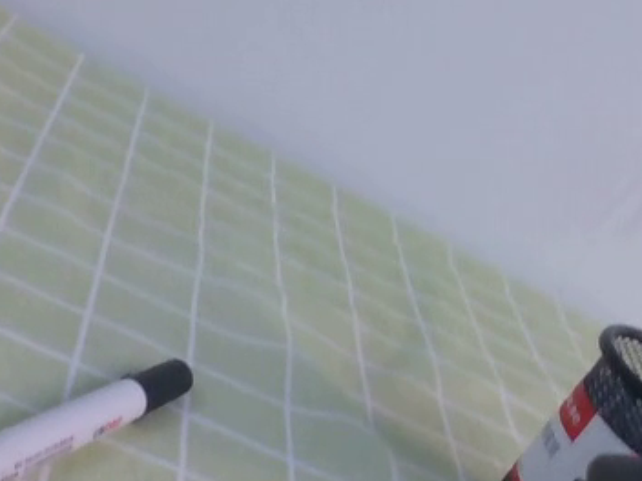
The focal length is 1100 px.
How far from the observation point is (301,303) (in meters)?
0.580

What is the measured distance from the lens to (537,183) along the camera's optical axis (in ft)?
2.635

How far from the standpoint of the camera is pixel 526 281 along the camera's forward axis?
0.829 meters

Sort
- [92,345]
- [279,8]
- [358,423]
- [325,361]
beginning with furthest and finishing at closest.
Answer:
[279,8]
[325,361]
[358,423]
[92,345]

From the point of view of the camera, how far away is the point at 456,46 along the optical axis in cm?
75.8

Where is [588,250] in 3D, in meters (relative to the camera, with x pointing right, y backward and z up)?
(0.195, -0.828, -0.008)

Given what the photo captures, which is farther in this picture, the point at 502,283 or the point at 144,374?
the point at 502,283

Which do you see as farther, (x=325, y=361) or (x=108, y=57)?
(x=108, y=57)

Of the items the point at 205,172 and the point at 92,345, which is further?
the point at 205,172

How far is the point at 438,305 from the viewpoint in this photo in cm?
68.9

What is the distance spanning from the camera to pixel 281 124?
2.542ft

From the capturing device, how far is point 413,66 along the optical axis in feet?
2.500

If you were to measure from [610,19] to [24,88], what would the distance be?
385 millimetres

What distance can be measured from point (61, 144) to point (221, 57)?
195mm

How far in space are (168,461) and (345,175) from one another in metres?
0.424

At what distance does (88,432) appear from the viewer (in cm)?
36.5

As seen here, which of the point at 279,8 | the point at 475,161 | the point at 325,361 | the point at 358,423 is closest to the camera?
the point at 358,423

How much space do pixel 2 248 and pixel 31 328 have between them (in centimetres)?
5.5

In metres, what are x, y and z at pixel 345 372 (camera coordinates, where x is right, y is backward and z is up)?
(0.012, -0.536, -0.064)

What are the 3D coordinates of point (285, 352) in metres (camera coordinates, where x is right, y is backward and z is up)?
(-0.017, -0.519, -0.053)

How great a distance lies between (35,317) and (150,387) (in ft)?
0.200

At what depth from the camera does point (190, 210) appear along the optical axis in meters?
0.607

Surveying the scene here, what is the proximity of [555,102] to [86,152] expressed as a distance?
0.342 meters
